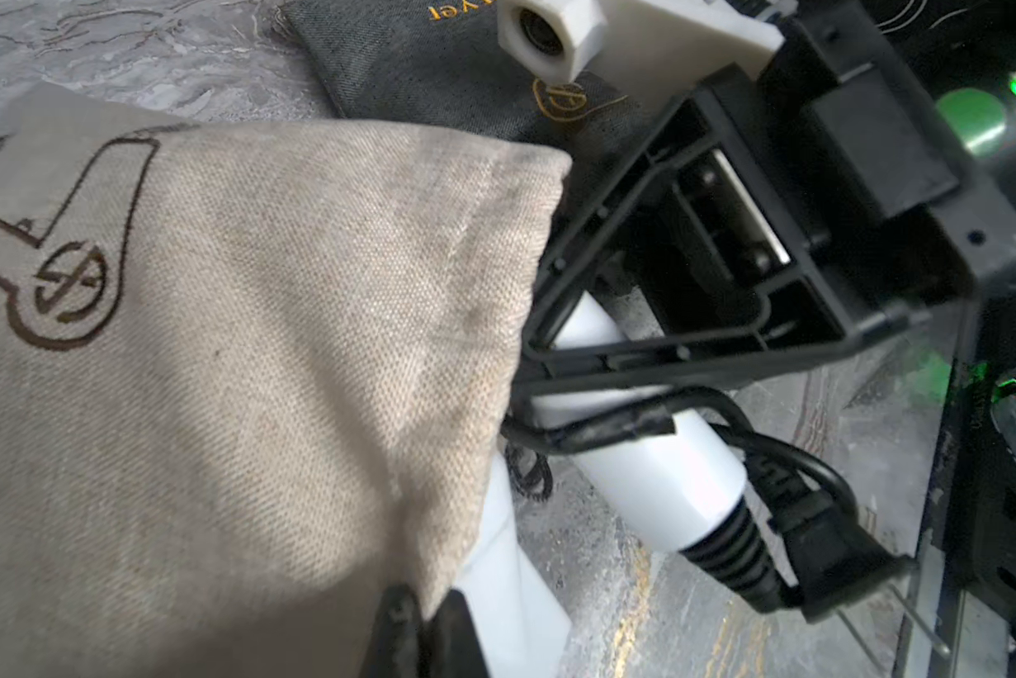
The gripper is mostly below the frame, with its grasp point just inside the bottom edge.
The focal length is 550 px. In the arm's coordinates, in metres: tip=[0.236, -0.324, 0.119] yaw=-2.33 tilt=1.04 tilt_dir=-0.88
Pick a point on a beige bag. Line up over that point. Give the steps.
Beige bag: pixel (50, 495)
Going straight down, the gripper lands at: (370, 656)
Error right in the image ≈ -0.077 m
Error up in the image ≈ 0.025 m
Image right, in the arm's axes = (cos(yaw), sin(yaw)) = (cos(-2.33), sin(-2.33)) = (-0.688, -0.725)
Image up, in the arm's axes = (-sin(yaw), cos(yaw)) = (0.725, -0.688)
Move = error right · image right + error up · image up = -0.077 · (-0.688, -0.725) + 0.025 · (0.725, -0.688) = (0.071, 0.039) m
Target = tip + move = (0.236, -0.324) + (0.071, 0.039) = (0.307, -0.285) m
Distance to move = √(0.071² + 0.039²) = 0.081 m
Lined up to begin with (within 0.02 m)? 0.081 ≥ 0.02, so no
